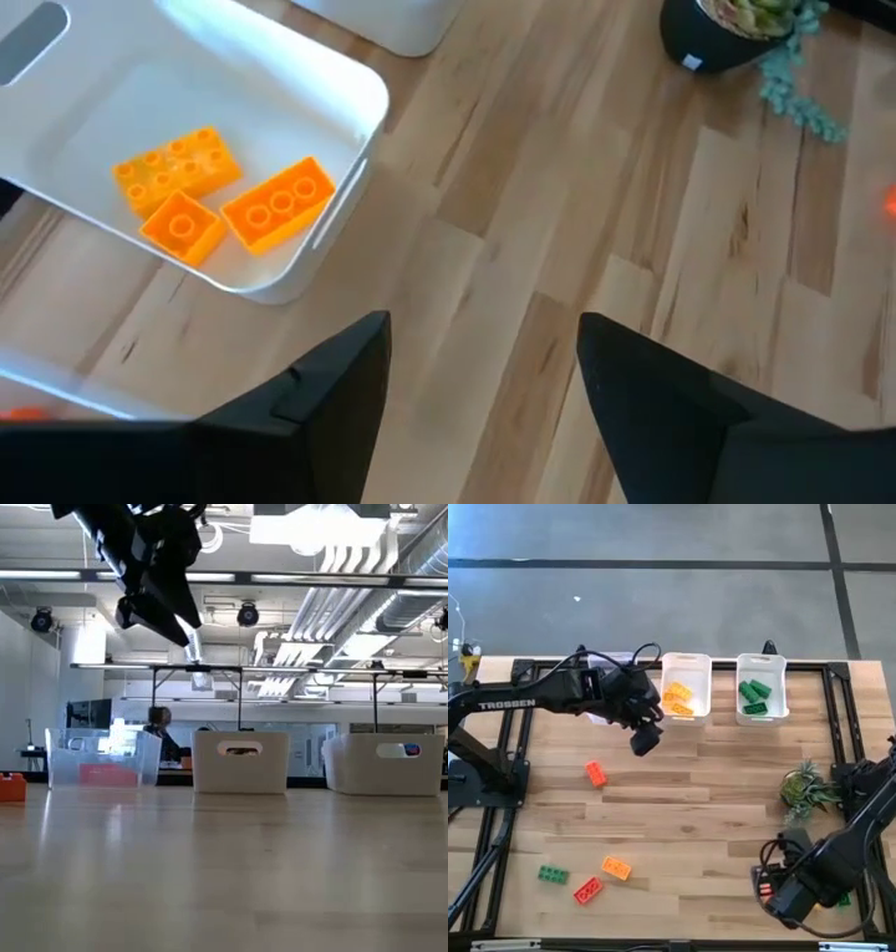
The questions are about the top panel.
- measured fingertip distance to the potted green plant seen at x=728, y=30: 14 inches
